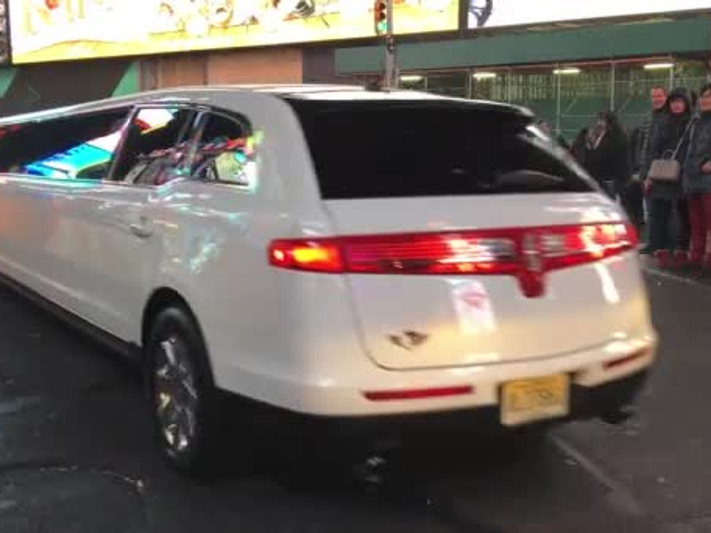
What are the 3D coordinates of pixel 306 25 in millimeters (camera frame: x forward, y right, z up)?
(33208, -1765, 8672)

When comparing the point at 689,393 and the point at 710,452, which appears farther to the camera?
the point at 689,393

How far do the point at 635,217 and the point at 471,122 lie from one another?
9337mm

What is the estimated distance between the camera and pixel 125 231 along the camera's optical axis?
181 inches

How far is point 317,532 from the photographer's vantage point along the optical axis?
3487 millimetres

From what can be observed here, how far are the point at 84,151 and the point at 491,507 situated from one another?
325 cm

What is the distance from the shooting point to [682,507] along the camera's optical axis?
3688 millimetres

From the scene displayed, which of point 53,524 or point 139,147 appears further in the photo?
point 139,147

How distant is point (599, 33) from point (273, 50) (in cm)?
1466

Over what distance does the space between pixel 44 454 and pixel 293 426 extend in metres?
1.58

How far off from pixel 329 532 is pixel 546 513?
2.85ft

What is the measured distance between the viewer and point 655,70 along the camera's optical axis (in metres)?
24.1

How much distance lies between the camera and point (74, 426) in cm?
468

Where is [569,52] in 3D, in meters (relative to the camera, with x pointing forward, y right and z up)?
(25.43, 5.95, 5.95)

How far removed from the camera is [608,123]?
11.5 m

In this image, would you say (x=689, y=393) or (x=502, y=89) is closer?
(x=689, y=393)

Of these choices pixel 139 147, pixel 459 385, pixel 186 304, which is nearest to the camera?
pixel 459 385

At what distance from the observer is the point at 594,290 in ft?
11.9

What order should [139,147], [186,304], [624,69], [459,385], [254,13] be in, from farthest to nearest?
1. [254,13]
2. [624,69]
3. [139,147]
4. [186,304]
5. [459,385]

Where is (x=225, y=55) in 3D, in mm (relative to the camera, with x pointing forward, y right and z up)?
(37542, -5283, 8580)

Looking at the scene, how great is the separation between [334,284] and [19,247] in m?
4.07

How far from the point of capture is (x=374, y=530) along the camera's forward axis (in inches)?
138

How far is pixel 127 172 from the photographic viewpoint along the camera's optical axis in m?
4.79
